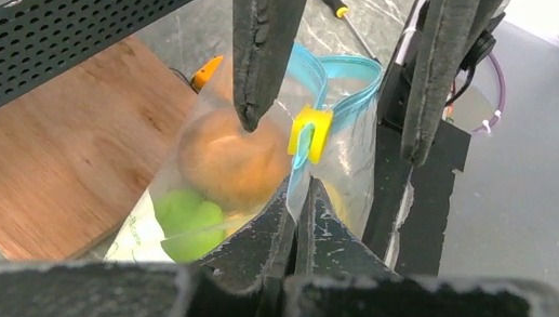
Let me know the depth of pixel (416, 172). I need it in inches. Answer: Close to 20.5 in.
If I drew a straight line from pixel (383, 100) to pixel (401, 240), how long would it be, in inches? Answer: Best guess: 7.5 in.
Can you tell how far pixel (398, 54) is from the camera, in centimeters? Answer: Maybe 61.9 cm.
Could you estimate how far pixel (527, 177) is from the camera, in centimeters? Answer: 55.6 cm or so.
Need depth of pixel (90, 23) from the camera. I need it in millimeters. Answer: About 177 mm.
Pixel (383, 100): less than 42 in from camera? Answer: yes
